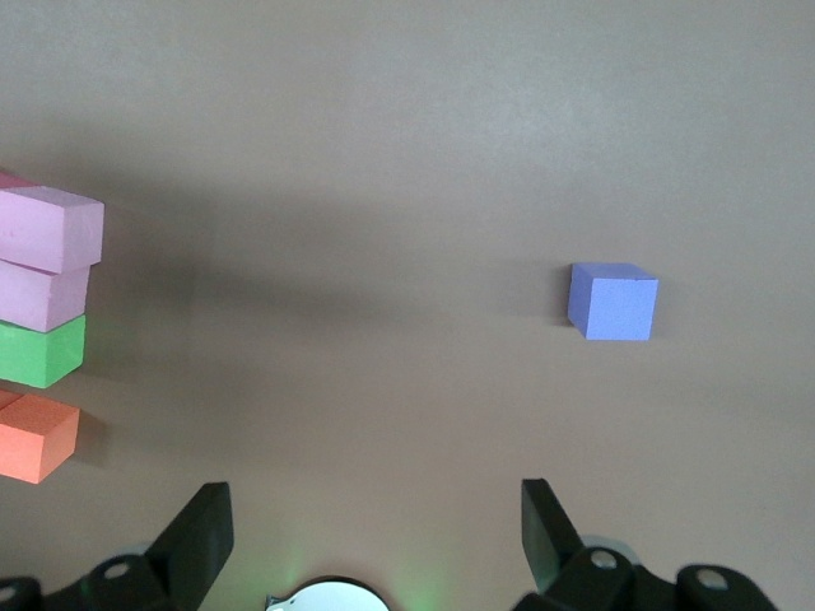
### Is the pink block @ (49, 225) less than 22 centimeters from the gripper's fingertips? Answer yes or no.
no

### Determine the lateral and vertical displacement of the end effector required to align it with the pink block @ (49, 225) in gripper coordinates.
31.0 centimeters to the left, then 10.1 centimeters up

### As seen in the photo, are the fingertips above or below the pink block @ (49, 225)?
below

